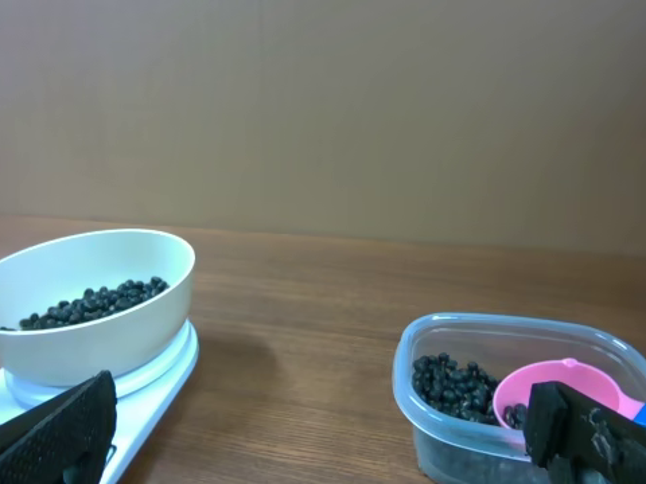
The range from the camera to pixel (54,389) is 30.3 cm.
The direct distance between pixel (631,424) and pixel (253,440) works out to 28.9 cm.
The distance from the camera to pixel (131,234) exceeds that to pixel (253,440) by 9.8 cm.
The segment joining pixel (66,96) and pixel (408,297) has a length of 57.9 cm.
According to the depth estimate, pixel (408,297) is 48.9 cm from the camera.
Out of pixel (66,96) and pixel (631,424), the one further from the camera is pixel (66,96).
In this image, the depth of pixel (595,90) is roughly 50.5 cm.
